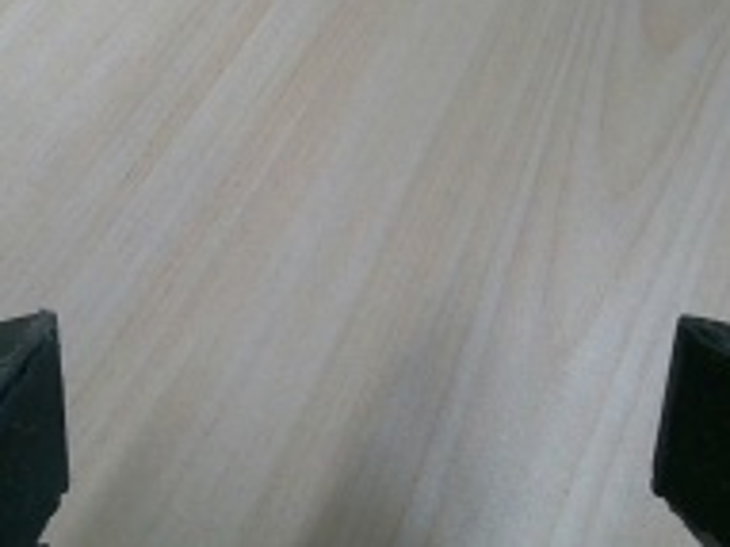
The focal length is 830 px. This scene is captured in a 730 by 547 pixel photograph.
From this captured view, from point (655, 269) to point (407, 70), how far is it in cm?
6.3

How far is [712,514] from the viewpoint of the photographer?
0.089m

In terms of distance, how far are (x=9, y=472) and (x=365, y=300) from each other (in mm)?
82

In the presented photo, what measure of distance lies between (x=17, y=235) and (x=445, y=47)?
0.095 m

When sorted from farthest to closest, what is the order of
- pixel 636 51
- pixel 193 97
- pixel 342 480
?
pixel 636 51, pixel 193 97, pixel 342 480

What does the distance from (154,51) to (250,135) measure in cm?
2.5

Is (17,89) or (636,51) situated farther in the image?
(636,51)

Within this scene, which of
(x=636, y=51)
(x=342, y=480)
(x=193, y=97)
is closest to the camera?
(x=342, y=480)

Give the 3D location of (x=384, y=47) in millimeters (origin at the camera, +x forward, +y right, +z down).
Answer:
(174, 3, -46)

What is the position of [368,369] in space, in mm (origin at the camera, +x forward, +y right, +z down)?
(143, 0, 17)

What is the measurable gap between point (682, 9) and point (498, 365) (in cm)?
10.7

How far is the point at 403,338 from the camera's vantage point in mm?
147

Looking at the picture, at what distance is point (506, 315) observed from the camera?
15.5 centimetres

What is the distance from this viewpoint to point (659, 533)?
146mm

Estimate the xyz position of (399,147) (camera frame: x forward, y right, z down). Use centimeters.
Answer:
(16.4, 0.6, -2.4)

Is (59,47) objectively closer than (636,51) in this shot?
Yes

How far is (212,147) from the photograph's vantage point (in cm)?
15.2

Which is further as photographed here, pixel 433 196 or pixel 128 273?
pixel 433 196

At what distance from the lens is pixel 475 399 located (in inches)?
5.76

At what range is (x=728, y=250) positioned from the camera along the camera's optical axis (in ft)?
0.580

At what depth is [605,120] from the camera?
0.182 m

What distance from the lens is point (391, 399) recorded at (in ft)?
0.465
